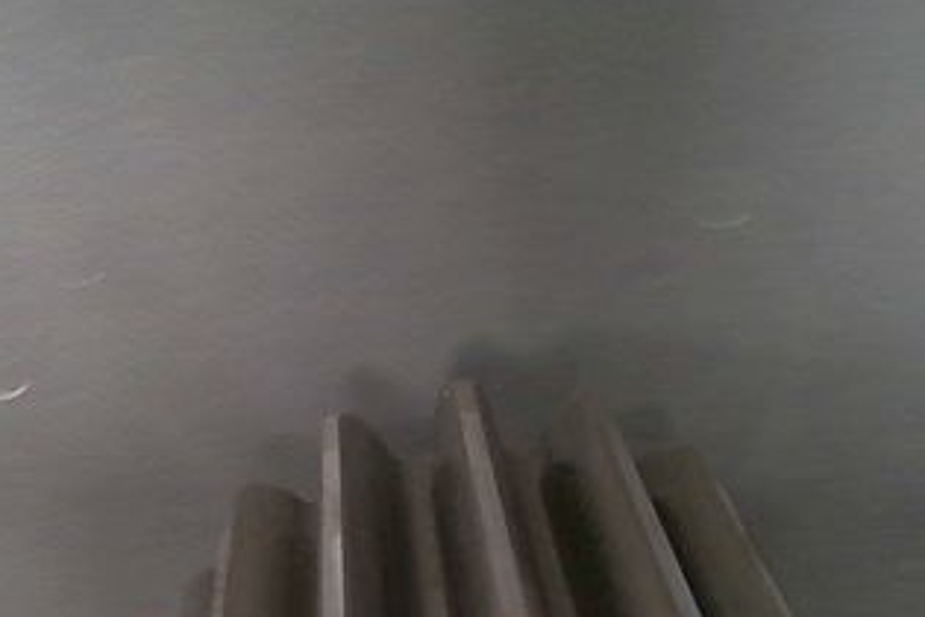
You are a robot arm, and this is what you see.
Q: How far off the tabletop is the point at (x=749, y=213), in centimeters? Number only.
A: 0.0
